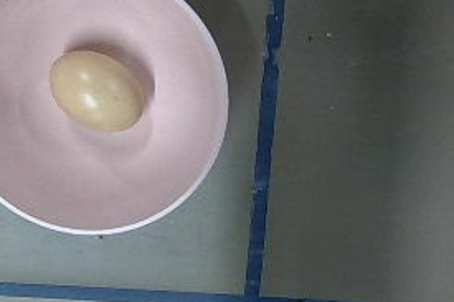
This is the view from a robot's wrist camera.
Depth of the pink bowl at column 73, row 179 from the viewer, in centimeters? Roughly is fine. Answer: 46cm
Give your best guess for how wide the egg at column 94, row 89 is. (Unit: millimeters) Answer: 58mm
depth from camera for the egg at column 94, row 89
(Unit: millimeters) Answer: 434mm
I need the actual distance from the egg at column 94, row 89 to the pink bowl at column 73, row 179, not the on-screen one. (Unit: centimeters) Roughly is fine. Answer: 6cm
